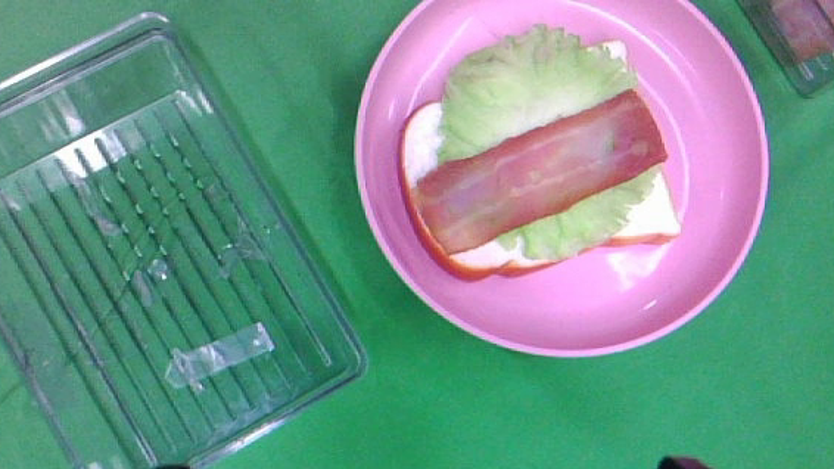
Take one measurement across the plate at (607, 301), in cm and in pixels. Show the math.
Real span ≈ 20.9 cm
Edge pixels: (357, 178), (766, 178)
Span in the image = 766 - 357 = 409 px
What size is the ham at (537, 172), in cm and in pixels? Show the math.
Real span ≈ 12.7 cm
Edge pixels: (423, 220), (654, 124)
Span in the image = √((654 - 423)² + (220 - 124)²) = 250 px
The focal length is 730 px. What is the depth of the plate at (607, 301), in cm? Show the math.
Distance = focal length × real span / span in the image = 730 × 20.9 / 409 = 37.3 cm
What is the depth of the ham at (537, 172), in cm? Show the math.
Distance = focal length × real span / span in the image = 730 × 12.7 / 250 = 37.1 cm
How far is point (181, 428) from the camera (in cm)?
36.6
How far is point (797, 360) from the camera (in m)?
0.398
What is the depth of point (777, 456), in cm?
39.2
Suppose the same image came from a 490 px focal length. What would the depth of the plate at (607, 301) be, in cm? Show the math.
Distance = focal length × real span / span in the image = 490 × 20.9 / 409 = 25.0 cm
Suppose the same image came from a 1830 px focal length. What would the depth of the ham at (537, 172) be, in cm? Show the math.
Distance = focal length × real span / span in the image = 1830 × 12.7 / 250 = 93.0 cm
